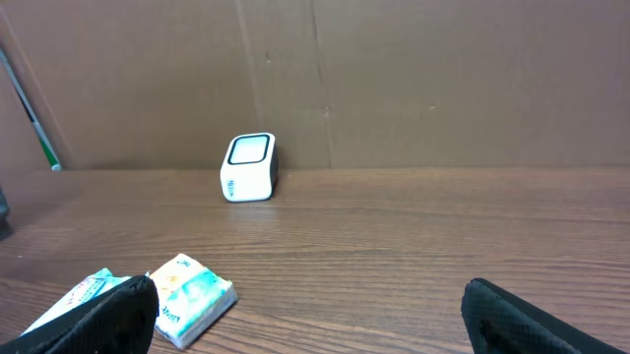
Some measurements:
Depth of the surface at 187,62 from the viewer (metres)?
0.659 m
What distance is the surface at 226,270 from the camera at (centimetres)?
40.4 cm
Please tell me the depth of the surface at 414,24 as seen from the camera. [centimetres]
51.3 cm
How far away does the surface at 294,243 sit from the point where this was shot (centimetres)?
43.9 cm
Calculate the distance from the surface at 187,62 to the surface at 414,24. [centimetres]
44.9 cm
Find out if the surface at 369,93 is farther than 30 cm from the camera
Yep
